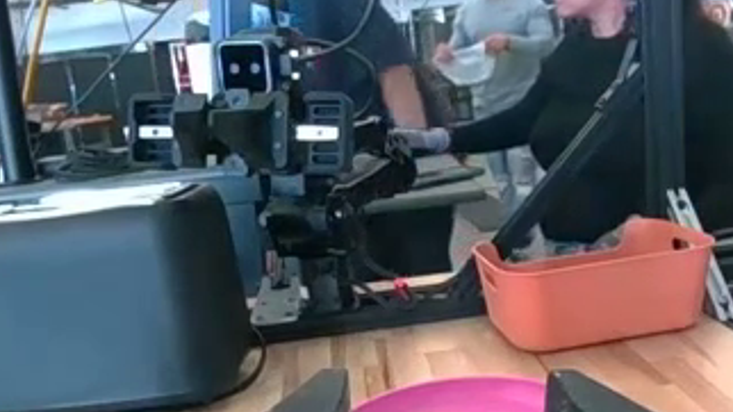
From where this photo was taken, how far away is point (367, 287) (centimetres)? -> 81.6 centimetres
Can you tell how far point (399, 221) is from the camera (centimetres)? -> 119.1 centimetres
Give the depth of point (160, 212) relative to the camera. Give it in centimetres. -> 58.5 centimetres
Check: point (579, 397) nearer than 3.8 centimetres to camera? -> No
